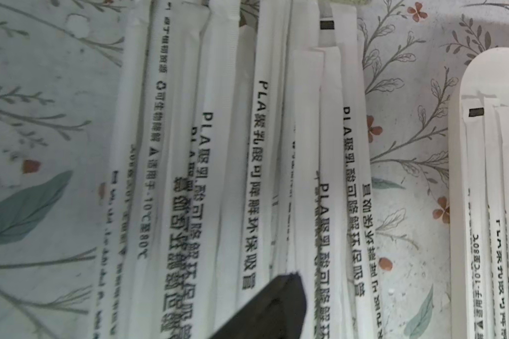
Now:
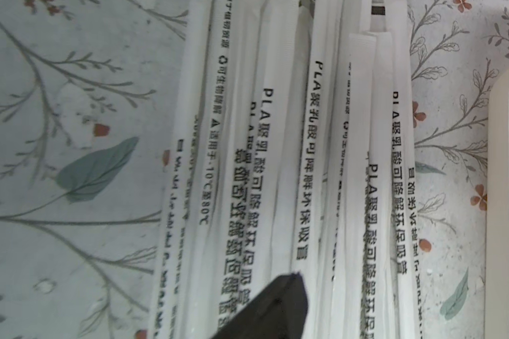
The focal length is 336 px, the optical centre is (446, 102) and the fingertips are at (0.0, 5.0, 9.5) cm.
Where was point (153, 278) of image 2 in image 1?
[88, 319]
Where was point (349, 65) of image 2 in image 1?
[295, 83]
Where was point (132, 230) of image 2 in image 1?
[65, 269]
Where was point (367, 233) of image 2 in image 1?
[319, 256]
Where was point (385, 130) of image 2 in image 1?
[337, 147]
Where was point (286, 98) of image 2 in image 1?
[228, 121]
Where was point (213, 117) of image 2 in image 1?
[151, 145]
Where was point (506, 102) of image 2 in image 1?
[460, 111]
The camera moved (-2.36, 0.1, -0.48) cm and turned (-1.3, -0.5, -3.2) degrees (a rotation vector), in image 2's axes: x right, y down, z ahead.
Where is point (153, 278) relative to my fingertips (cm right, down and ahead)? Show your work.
In image 1: (88, 319)
Lens distortion: small
Corrected for the turn = (88, 319) rotated by (1.3, 0.5, 3.2) degrees = (88, 287)
Parallax in x = 88 − 153 = -65 px
Pixels from centre = 88 − 446 = -358 px
Depth = (focal length × move right − pixels from centre × move ahead) / parallax = (336 × (-2.36) − (-358) × (-0.48)) / (-65) = (-792.96 − 171.84) / (-65) = -964.8 / (-65) = 14.8 cm
Right of the camera ≈ -12.9 cm
Down from the camera ≈ 7.3 cm
Offset = (right, down, depth) − fingertips = (-12.9, 7.3, 14.8) − (0.0, 5.0, 9.5) = (-12.9, 2.3, 5.3) cm
Between the fingers? no
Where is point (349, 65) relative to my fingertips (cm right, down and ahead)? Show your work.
In image 1: (295, 83)
Lens distortion: small
Corrected for the turn = (295, 83) rotated by (1.3, 0.5, 3.2) degrees = (300, 67)
Parallax in x = 300 − 349 = -49 px
Pixels from centre = 300 − 446 = -146 px
Depth = (focal length × move right − pixels from centre × move ahead) / parallax = (336 × (-2.36) − (-146) × (-0.48)) / (-49) = (-792.96 − 70.08) / (-49) = -863.04 / (-49) = 17.6 cm
Right of the camera = (x − centre x) × depth / focal length = (349 − 446) × 17.6 / 336 = -5.1 cm
Down from the camera = (y − centre y) × depth / focal length = (65 − 102) × 17.6 / 336 = -1.9 cm
Offset = (right, down, depth) − fingertips = (-5.1, -1.9, 17.6) − (0.0, 5.0, 9.5) = (-5.1, -6.9, 8.1) cm
Between the fingers? no
